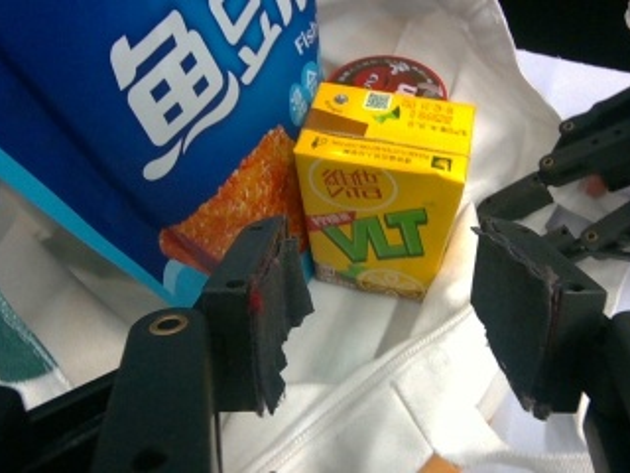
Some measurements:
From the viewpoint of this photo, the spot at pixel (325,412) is 15 cm away.
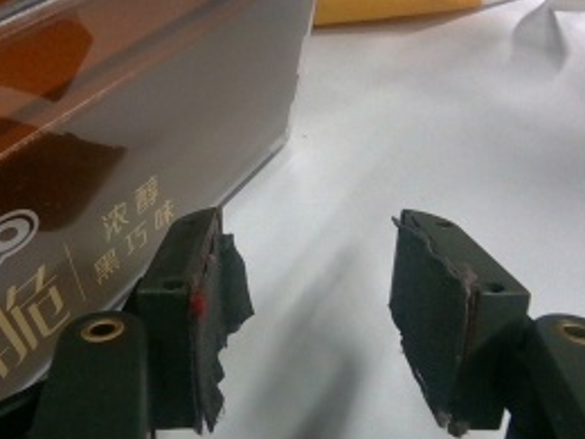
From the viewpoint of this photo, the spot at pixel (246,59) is 10 cm away.
